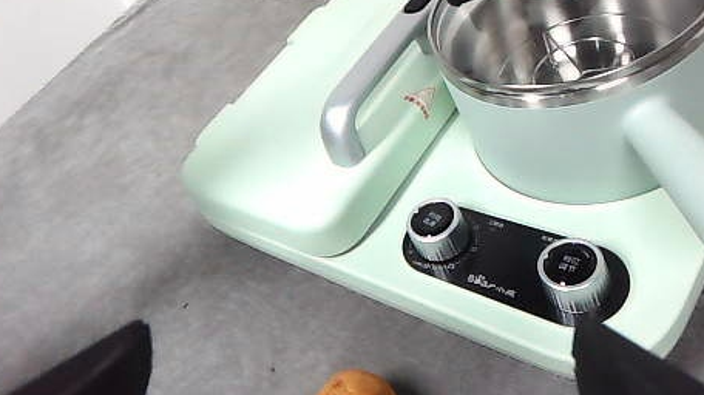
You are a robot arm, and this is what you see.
From the camera's perspective, if the gripper moves sideways to knock the mint-green small steamer aside, is the gripper side closest to the mint-green small steamer its left or right?
(A) right (B) left
(A) right
Should a centred tool travel away from or towards the right side of the frame to grab the mint-green small steamer?
(A) away from (B) towards
(B) towards
